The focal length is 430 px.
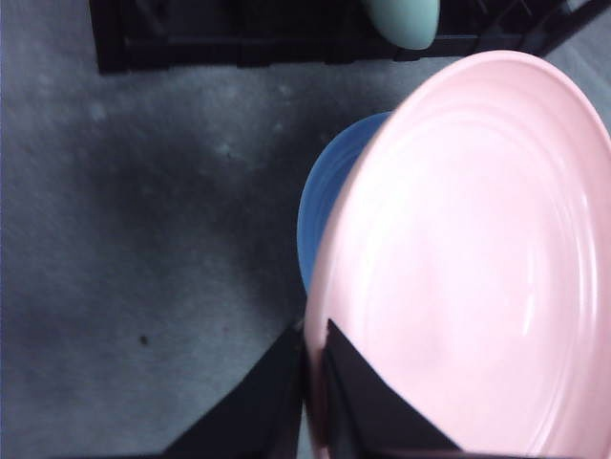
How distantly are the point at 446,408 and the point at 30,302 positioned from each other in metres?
0.206

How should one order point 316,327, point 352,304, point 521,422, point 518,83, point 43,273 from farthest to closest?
point 43,273 > point 521,422 > point 518,83 > point 352,304 > point 316,327

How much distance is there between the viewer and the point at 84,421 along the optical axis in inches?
8.47

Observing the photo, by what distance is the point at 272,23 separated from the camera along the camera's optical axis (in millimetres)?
305

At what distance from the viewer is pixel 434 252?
18.7 centimetres

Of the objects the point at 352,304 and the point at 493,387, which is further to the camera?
the point at 493,387

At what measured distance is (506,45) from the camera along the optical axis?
1.275ft

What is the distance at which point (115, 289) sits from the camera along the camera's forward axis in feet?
0.773

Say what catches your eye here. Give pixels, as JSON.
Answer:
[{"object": "blue plate", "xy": [328, 207]}]

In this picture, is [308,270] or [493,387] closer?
[493,387]

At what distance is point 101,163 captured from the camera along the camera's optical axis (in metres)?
0.251

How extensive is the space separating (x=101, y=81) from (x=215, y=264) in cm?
13.1

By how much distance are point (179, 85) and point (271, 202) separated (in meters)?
0.096

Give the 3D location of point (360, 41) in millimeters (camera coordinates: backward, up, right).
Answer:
(-316, 137, 35)

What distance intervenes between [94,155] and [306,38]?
0.160 m

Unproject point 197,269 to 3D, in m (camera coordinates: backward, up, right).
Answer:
(-0.254, -0.023, -0.068)

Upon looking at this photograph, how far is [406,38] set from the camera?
269 millimetres

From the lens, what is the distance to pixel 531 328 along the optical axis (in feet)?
0.724
